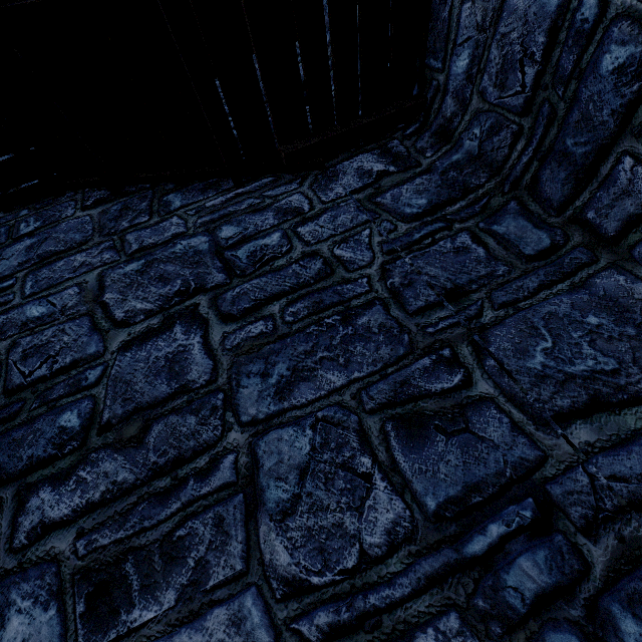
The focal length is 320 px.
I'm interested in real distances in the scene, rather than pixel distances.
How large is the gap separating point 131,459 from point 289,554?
3.65ft

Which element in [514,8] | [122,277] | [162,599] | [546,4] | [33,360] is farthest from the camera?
[122,277]

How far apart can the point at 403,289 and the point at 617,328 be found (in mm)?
1307

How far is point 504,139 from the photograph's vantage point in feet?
8.72

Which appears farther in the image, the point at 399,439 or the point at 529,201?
the point at 529,201

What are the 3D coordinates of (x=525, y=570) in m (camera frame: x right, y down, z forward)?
(0.91, 1.11, 1.43)

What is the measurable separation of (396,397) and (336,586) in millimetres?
971

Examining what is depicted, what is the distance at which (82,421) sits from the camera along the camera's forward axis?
2.16m

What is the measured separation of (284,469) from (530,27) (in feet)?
10.7

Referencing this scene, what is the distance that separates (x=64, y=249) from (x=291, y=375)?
2.87 m

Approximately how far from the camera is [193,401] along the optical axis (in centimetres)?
212

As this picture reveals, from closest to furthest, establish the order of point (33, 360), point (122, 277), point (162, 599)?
point (162, 599) < point (33, 360) < point (122, 277)

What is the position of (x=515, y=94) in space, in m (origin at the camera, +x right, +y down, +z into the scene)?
(1.48, -1.72, 2.44)

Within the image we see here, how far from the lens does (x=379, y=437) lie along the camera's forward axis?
1.83 meters

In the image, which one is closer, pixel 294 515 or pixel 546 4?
pixel 294 515

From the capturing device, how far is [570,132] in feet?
7.22

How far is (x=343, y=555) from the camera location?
61.3 inches

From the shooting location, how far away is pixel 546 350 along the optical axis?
1965 mm

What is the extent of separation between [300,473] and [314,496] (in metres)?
0.14

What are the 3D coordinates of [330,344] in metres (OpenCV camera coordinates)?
(0.07, 0.16, 2.21)

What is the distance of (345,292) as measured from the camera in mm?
2434

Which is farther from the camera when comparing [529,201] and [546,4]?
[529,201]

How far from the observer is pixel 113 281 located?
2.88m
